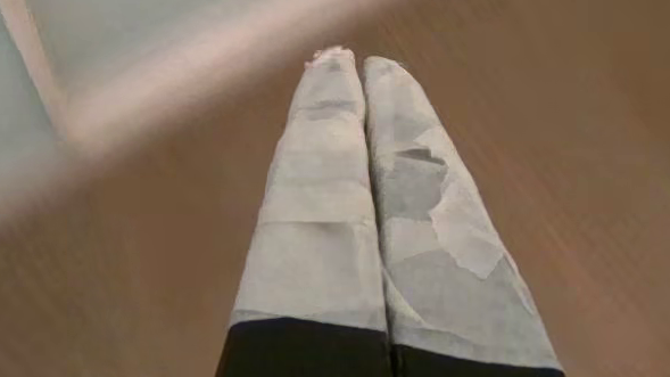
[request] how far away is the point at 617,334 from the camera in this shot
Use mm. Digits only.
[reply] 966
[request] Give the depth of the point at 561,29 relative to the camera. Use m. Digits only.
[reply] 1.059
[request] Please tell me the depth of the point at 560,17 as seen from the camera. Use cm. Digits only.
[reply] 106.3
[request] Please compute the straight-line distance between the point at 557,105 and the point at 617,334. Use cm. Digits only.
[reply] 30.6
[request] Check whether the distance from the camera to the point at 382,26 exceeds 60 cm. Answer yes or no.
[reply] Yes
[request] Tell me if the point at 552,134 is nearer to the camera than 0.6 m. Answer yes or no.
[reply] No
